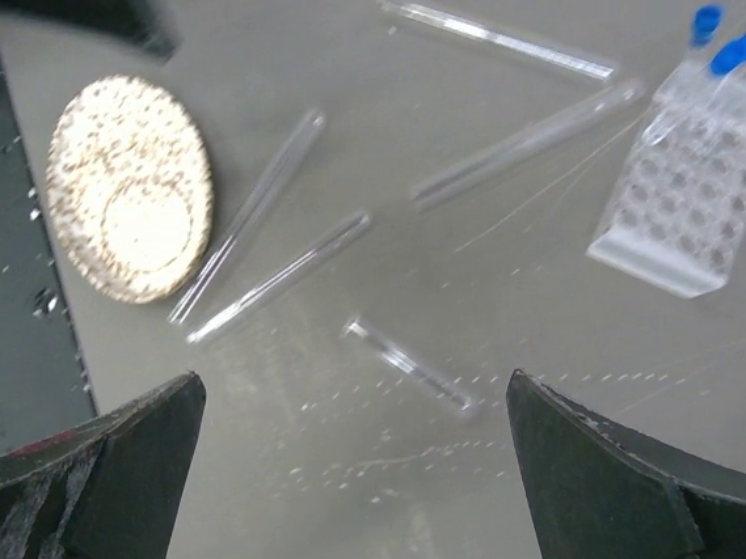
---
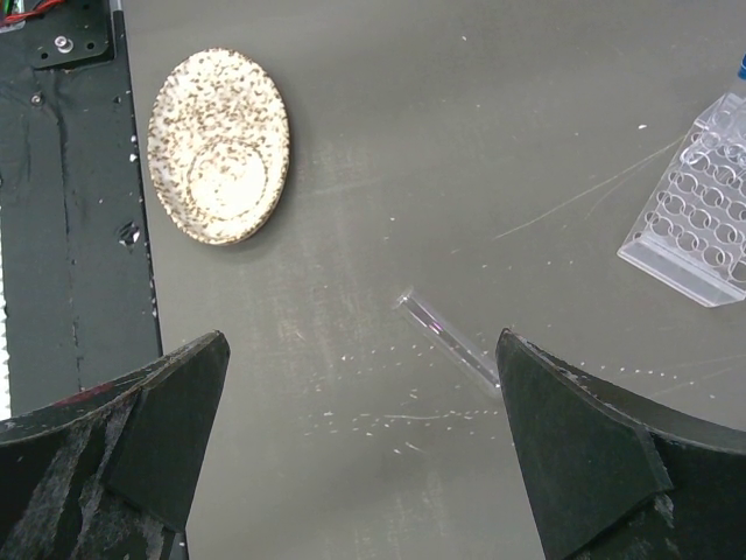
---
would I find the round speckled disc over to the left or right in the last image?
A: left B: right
A
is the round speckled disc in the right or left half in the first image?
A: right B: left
B
